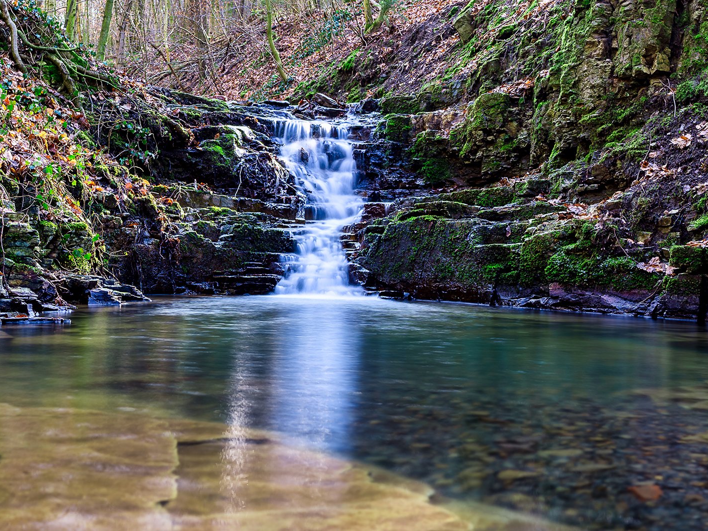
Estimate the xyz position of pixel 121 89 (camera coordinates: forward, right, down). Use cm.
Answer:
(1346, -485, -369)

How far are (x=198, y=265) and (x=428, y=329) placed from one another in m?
6.94

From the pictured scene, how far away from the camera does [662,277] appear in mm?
9480

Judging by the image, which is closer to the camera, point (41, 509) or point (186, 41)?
point (41, 509)

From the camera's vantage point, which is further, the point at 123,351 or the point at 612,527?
the point at 123,351

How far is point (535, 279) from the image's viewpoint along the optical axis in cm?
1086

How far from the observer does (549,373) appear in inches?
176

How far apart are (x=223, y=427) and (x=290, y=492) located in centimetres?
79

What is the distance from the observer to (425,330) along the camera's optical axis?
715 centimetres

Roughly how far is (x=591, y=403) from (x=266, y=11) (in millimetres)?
24056

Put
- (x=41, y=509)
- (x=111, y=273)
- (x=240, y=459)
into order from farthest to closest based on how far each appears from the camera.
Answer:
1. (x=111, y=273)
2. (x=240, y=459)
3. (x=41, y=509)

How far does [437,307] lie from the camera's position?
1056cm

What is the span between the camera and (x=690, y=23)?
12295 millimetres

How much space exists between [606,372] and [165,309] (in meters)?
6.08

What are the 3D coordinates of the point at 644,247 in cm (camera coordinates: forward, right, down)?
(981, 399, -25)

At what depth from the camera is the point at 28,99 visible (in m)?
9.50

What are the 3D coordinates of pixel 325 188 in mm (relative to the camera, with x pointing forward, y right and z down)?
(16359, -727, -1879)

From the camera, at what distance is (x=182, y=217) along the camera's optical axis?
13.4 meters

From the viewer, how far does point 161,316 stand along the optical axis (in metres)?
7.97

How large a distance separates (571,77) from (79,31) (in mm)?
15927

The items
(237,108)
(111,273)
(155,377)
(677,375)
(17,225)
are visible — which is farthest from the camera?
(237,108)

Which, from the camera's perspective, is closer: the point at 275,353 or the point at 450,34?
the point at 275,353

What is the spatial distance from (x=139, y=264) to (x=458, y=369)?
9.47 metres
